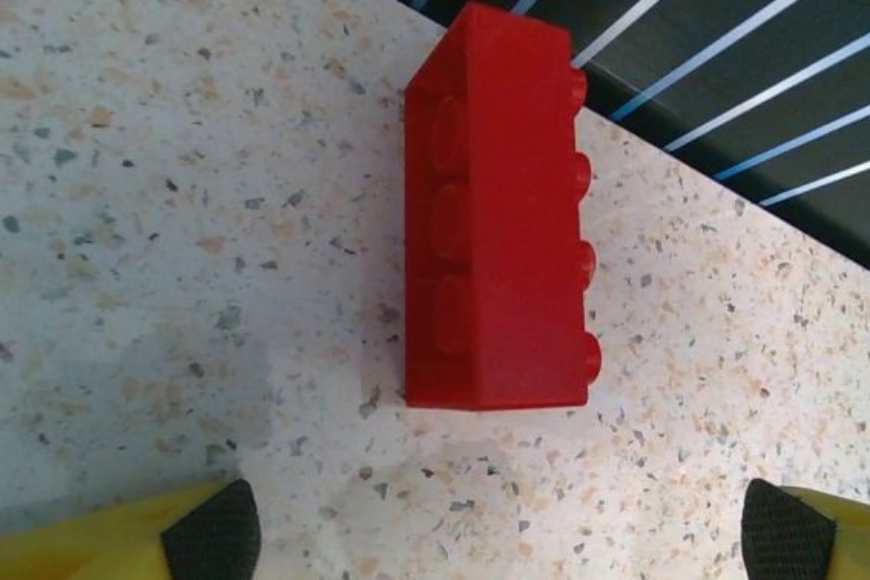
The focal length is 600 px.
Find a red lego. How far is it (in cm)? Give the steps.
Position in the image: (494, 210)
Opposite edges: (503, 11), (503, 408)
Apparent size = 408 − 11 = 397 px
True size ≈ 6.4 cm
Distance = focal length × true size / apparent size = 600 × 6.4 / 397 = 9.7 cm
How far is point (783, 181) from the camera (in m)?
0.161
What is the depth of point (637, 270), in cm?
14.2
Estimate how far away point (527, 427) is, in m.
0.123
